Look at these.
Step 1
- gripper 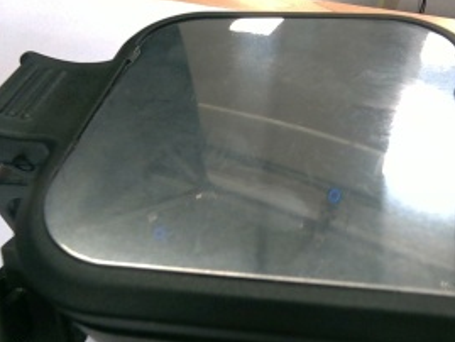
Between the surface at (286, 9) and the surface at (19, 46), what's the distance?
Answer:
8.3 inches
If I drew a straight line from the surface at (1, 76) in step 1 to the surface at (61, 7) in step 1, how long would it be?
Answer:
3.8 inches
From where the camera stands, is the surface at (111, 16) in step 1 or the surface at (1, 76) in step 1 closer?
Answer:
The surface at (1, 76) in step 1
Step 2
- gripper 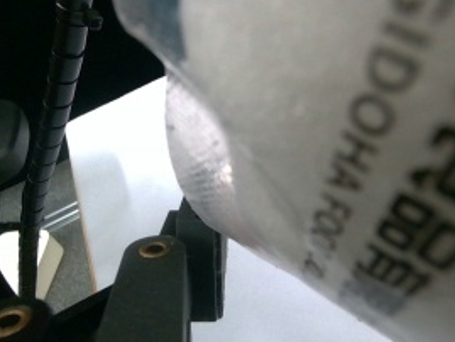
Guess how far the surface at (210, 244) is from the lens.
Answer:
3.6 inches
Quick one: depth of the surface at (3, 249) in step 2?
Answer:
42.6 inches
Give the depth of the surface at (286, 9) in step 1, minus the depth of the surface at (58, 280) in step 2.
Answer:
-30.9 inches
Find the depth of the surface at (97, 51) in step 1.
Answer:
10.0 inches
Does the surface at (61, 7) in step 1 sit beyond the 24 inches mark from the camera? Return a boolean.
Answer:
False
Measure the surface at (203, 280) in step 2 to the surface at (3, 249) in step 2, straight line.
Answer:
46.9 inches
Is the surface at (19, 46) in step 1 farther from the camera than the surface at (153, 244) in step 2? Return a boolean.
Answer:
True
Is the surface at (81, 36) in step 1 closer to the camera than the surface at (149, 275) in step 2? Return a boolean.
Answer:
False
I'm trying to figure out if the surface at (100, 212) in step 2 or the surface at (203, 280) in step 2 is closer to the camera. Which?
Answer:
The surface at (203, 280) in step 2
